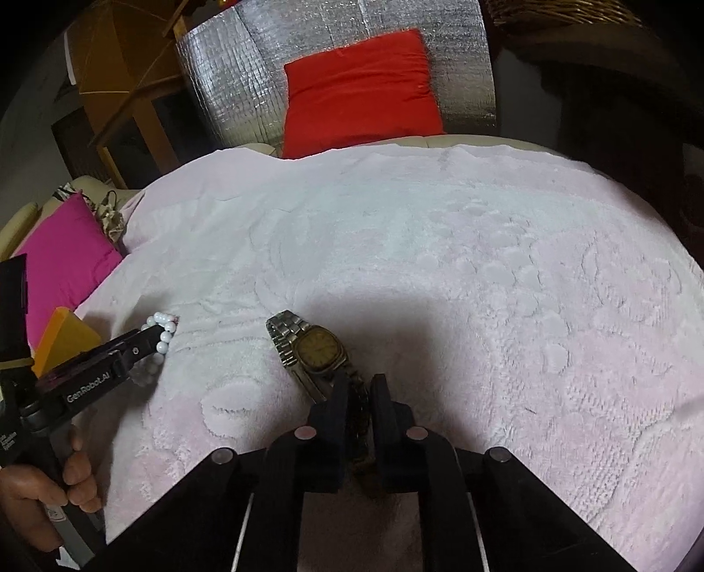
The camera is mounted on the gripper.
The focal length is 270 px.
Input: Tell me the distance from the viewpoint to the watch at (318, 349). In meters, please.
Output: 0.136m
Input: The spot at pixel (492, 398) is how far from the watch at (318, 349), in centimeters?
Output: 8.9cm
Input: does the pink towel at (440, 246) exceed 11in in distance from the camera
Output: Nope
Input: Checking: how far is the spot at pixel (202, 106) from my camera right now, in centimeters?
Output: 67.4cm
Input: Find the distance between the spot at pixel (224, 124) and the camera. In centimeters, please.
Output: 74.8cm
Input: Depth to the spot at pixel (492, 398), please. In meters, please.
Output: 0.109m
